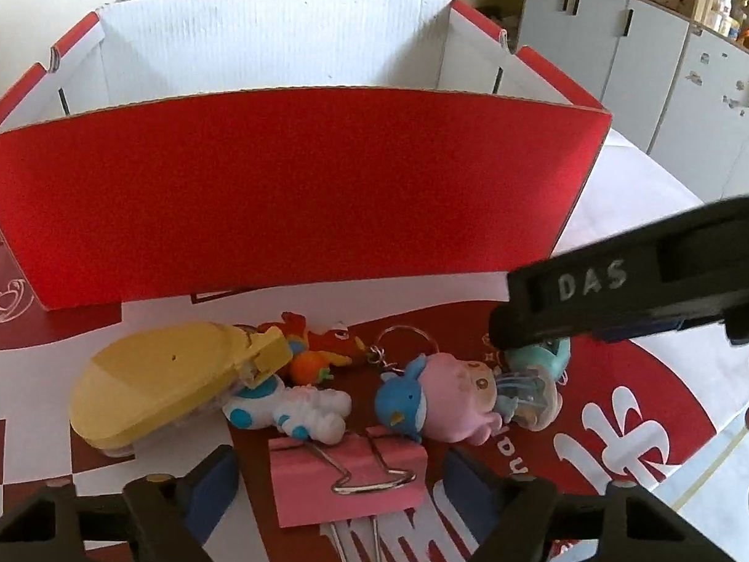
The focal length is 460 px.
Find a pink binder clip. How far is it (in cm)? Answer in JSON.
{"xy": [371, 473], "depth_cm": 14.4}
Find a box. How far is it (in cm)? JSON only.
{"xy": [269, 135], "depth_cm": 15.1}
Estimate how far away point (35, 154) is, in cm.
13.3
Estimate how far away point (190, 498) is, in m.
0.102
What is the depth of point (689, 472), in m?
0.164
